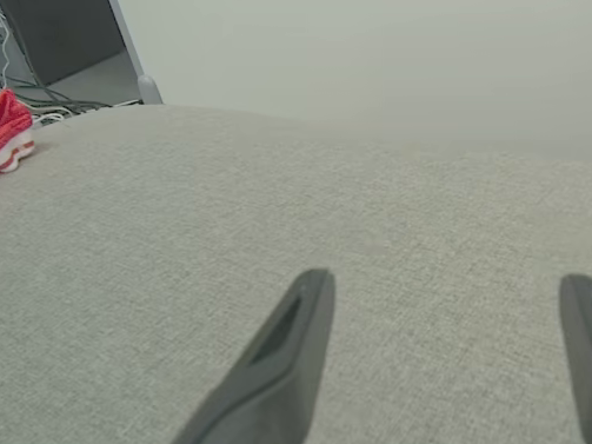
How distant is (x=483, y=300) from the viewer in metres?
0.216

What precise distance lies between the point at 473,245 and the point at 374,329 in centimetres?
6.7

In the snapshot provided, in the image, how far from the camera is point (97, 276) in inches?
11.89

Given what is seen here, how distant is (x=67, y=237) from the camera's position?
347 millimetres

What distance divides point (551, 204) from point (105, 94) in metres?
1.832

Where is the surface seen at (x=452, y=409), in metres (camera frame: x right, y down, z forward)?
(0.048, 0.060, 0.175)

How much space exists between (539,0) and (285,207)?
0.400 m

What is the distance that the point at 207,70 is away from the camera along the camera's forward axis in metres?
0.997

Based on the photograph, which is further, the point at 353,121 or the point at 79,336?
the point at 353,121

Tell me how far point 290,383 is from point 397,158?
0.300 m

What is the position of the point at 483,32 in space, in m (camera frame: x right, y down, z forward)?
(0.202, -0.211, 0.612)

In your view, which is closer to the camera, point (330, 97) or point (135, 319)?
point (135, 319)

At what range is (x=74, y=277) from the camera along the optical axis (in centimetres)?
30.5

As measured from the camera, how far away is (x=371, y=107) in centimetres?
78.6

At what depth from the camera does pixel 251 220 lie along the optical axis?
0.318 m

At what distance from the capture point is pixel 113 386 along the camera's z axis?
229 mm

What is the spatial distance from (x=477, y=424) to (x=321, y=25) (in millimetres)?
689

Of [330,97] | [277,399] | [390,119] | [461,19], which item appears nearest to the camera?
[277,399]

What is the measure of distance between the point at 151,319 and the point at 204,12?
30.15 inches

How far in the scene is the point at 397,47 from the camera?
0.706 metres

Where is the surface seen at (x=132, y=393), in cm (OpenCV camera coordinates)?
(-5.7, 6.1, 22.2)

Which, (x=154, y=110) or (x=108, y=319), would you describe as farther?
(x=154, y=110)

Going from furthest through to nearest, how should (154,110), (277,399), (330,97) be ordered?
(330,97)
(154,110)
(277,399)
